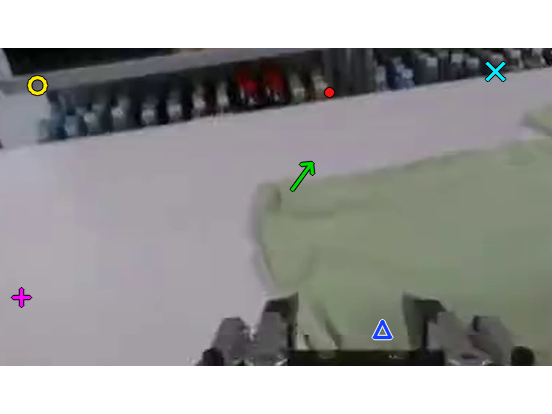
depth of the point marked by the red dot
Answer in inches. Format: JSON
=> {"value_in": 54.3}
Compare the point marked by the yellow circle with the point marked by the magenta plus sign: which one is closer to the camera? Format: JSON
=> {"value": "point marked by the magenta plus sign"}
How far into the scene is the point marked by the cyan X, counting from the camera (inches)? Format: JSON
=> {"value_in": 54.3}
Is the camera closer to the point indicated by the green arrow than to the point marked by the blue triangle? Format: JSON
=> {"value": false}
